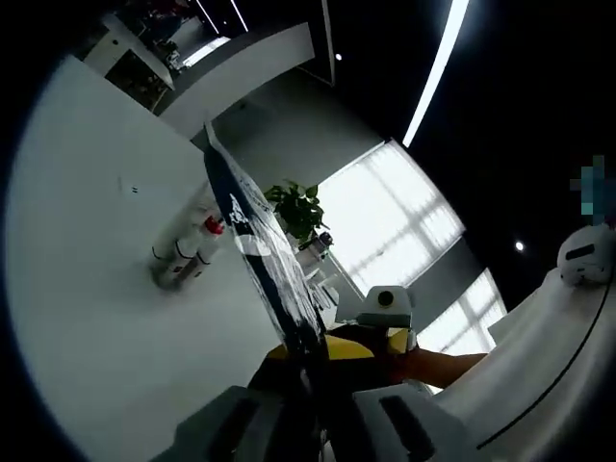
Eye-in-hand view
Input: whats closer to the camera the surface at (x=274, y=141) or the surface at (x=199, y=280)
Output: The surface at (x=199, y=280).
Input: please estimate depth for the surface at (x=314, y=225)
Output: 43.5 in.
Input: What's the depth to the surface at (x=262, y=318)?
Output: 18.3 in.
Input: How far off is the surface at (x=396, y=156) from the surface at (x=274, y=141)?
Output: 68.1 in.
Input: depth of the surface at (x=194, y=291)
Output: 12.4 in.
Input: farther from camera: the surface at (x=396, y=156) or the surface at (x=180, y=156)?
Output: The surface at (x=396, y=156).
Input: If you stretched a string from the surface at (x=199, y=280) straight to the surface at (x=194, y=291), how long would it be?
Output: 1.4 in.
